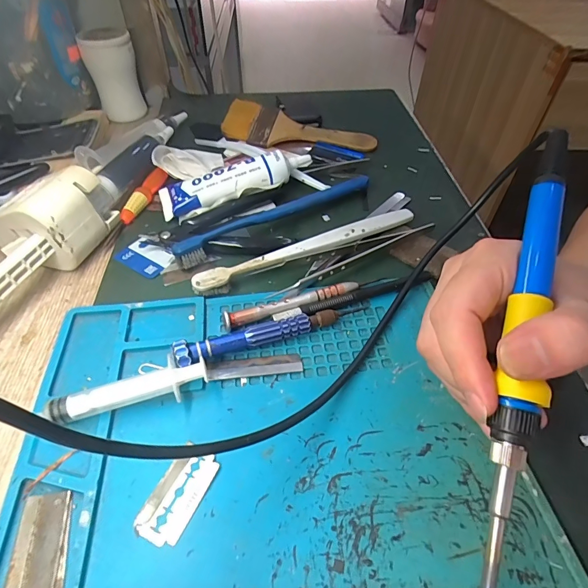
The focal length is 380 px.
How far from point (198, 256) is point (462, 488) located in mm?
217

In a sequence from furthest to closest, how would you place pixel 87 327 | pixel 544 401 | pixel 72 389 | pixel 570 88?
pixel 570 88
pixel 87 327
pixel 72 389
pixel 544 401

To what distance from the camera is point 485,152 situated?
2.718 feet

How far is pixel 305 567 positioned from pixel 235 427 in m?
0.070

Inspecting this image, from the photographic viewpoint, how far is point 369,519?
0.570 ft

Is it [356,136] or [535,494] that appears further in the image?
[356,136]

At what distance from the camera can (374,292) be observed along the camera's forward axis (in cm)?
26.0

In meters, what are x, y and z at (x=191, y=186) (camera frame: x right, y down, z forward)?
(-0.089, -0.093, 0.327)

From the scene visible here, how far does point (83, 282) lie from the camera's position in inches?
10.90

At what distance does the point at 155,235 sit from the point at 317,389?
0.573 ft

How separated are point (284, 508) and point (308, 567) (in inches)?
0.98

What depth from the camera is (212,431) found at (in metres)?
0.200

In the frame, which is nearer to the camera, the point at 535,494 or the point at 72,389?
the point at 535,494

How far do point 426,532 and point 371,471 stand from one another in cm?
3.3

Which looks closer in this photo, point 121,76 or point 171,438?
point 171,438

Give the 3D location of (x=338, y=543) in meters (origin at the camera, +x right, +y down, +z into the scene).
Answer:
(0.020, 0.110, 0.168)

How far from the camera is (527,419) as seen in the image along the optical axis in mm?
150

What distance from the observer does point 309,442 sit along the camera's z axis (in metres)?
0.197

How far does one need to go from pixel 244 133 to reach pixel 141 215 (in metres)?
0.148

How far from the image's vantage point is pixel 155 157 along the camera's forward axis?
338 millimetres

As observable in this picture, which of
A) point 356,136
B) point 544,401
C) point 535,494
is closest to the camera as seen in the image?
point 544,401

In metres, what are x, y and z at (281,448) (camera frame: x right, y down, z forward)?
(-0.007, 0.079, 0.195)

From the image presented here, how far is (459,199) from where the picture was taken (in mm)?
340
